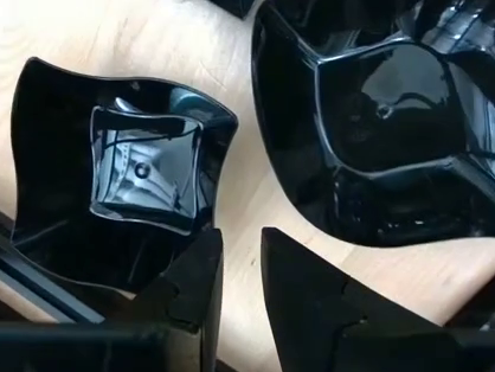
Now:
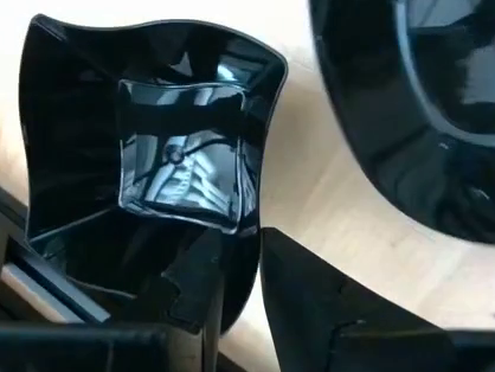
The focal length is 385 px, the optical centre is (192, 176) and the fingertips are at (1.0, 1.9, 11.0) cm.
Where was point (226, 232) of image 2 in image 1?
[182, 234]
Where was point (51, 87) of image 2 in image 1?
[39, 116]
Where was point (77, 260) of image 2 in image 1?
[55, 257]
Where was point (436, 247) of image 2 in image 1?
[332, 246]
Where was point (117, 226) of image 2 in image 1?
[90, 229]
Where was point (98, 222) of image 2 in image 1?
[74, 225]
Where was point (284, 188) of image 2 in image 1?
[229, 199]
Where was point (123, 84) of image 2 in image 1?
[98, 110]
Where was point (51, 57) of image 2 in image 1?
[41, 92]
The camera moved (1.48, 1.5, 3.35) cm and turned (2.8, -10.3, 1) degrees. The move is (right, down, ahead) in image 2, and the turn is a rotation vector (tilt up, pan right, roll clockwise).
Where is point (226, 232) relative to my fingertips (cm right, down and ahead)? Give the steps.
In image 1: (182, 234)
Lens distortion: small
Without the rotation = (182, 234) rotated by (-2.8, 10.3, -1) degrees = (253, 254)
Shift in x = 253 - 226 = 27 px
Pixels from centre = 253 - 192 = 61 px
Depth = (focal length * move right - pixels from centre * move ahead) / shift = (385 * 1.48 - 61 * 3.35) / 27 = (569.8 - 204.35) / 27 = 365.45 / 27 = 13.5 cm
Right of the camera = (x - centre x) * depth / focal length = (226 - 192) * 13.5 / 385 = 1.2 cm
Down from the camera = (y - centre y) * depth / focal length = (232 - 176) * 13.5 / 385 = 2.0 cm
Offset = (right, down, depth) - fingertips = (1.2, 2.0, 13.5) - (1.0, 1.9, 11.0) = (0.2, 0.1, 2.5) cm
Between the fingers? no
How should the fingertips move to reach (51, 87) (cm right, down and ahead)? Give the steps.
In image 1: (39, 116)
Lens distortion: small
Without the rotation = (39, 116) rotated by (-2.8, 10.3, -1) degrees = (114, 140)
Shift in x = 114 - 51 = 63 px
Pixels from centre = 114 - 192 = -78 px
Depth = (focal length * move right - pixels from centre * move ahead) / shift = (385 * 1.48 - (-78) * 3.35) / 63 = (569.8 - (-261.3)) / 63 = 831.1 / 63 = 13.2 cm
Right of the camera = (x - centre x) * depth / focal length = (51 - 192) * 13.2 / 385 = -4.8 cm
Down from the camera = (y - centre y) * depth / focal length = (87 - 176) * 13.2 / 385 = -3.1 cm
Offset = (right, down, depth) - fingertips = (-4.8, -3.1, 13.2) - (1.0, 1.9, 11.0) = (-5.8, -5.0, 2.2) cm
Between the fingers? no
